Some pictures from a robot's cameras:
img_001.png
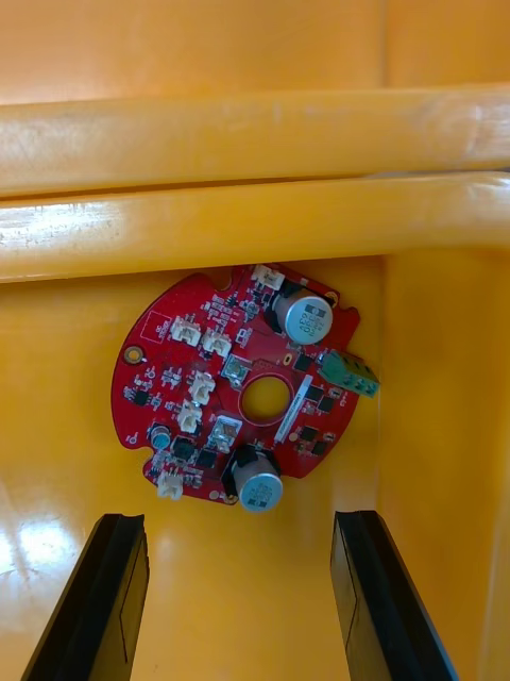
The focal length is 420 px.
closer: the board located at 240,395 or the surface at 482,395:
surface at 482,395
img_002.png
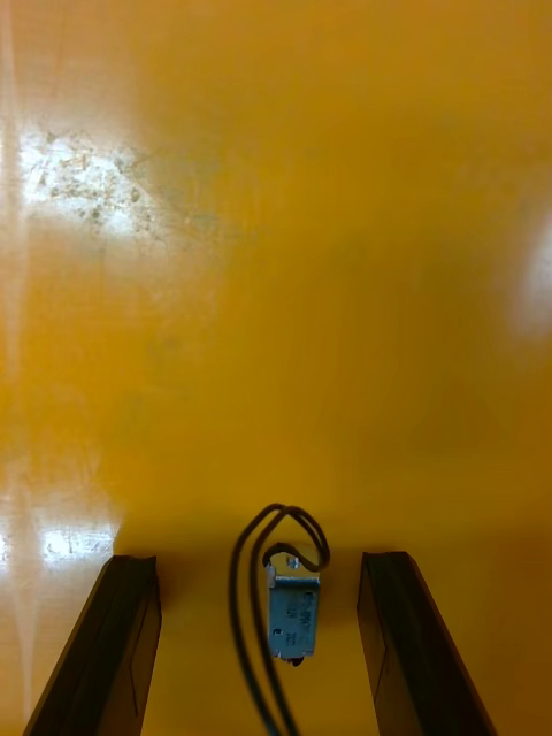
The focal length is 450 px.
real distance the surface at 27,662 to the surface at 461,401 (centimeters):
11.6
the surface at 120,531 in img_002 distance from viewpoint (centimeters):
9.8
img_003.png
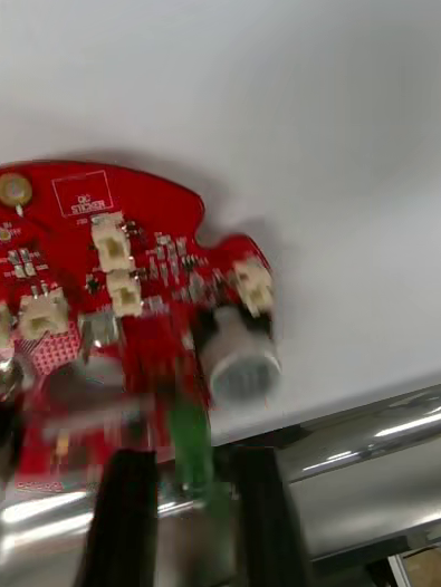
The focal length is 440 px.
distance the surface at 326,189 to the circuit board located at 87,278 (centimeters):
5.7
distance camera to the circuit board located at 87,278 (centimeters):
8.7
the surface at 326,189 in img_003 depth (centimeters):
10.1
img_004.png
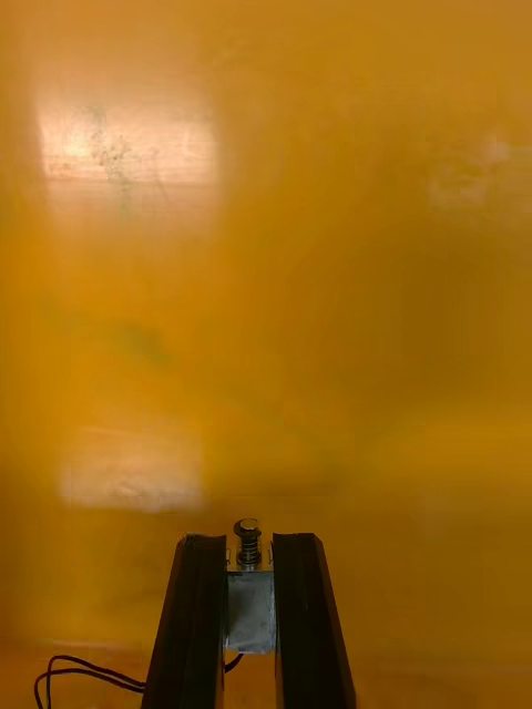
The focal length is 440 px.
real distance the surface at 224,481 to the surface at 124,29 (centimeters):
10.3
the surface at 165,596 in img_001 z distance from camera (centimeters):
17.8
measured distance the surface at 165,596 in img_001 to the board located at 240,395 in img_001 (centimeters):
10.1
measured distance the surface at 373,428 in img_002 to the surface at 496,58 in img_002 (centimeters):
7.2
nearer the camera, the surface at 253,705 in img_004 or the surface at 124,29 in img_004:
surface at 124,29 in img_004
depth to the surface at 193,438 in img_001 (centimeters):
14.8
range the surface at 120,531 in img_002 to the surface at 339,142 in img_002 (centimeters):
9.0
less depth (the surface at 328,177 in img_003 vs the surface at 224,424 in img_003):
surface at 328,177 in img_003
